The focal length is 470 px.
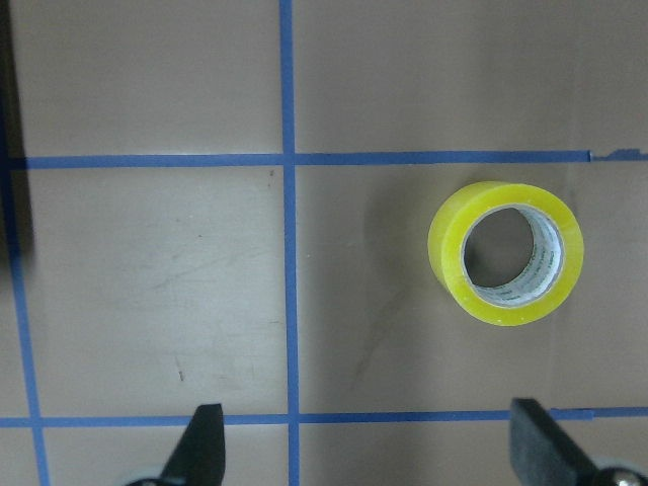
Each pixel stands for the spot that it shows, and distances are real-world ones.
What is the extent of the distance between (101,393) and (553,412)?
0.418m

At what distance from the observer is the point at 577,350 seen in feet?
1.399

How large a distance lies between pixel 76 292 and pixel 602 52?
48.5 cm

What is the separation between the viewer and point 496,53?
1.232 ft

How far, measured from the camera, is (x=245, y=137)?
385 millimetres

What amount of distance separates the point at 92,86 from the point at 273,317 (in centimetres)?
24.2

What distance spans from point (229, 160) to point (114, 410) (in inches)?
10.02

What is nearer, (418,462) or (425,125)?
(425,125)

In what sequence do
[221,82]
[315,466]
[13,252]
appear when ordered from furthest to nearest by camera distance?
[315,466] > [13,252] > [221,82]

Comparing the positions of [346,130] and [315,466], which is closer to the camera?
[346,130]

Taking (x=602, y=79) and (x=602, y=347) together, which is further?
(x=602, y=347)

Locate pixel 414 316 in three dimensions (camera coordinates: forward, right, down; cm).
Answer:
(41.8, 7.7, 6.6)

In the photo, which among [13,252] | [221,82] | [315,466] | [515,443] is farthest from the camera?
[315,466]

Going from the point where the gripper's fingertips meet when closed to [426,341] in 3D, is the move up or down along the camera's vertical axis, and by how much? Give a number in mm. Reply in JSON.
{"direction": "down", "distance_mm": 31}

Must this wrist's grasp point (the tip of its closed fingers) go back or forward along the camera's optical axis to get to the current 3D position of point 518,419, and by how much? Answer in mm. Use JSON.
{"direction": "back", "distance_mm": 23}

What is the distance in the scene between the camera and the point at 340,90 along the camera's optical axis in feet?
1.245

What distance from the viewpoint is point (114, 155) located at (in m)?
0.387

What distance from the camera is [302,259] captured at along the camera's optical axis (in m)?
0.406

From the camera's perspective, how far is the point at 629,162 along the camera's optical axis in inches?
15.52

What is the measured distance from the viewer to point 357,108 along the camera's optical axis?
1.254 ft

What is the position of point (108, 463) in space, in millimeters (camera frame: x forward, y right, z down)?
(441, -208, 209)

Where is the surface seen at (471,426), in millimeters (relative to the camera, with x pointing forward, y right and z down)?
(439, 134, 173)

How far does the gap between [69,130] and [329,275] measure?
0.809ft

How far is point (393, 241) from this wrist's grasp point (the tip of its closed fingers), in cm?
25.5

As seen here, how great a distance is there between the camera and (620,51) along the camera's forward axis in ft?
1.234

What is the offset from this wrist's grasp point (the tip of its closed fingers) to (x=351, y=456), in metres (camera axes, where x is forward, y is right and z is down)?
(0.282, 0.010, 0.144)

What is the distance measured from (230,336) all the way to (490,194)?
0.250 metres
